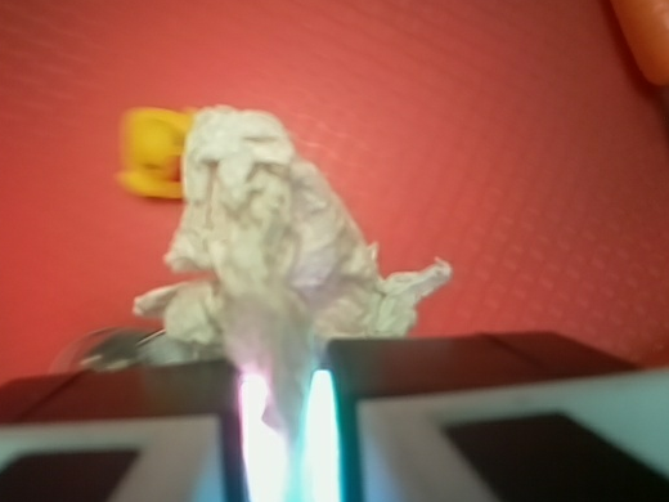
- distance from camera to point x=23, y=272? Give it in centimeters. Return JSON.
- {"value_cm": 14.5}
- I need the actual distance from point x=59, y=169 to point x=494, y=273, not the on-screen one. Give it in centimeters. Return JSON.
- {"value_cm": 16.9}
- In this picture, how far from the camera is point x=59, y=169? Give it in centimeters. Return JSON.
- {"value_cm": 14.7}
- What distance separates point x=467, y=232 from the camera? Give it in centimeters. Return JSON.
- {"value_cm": 16.5}
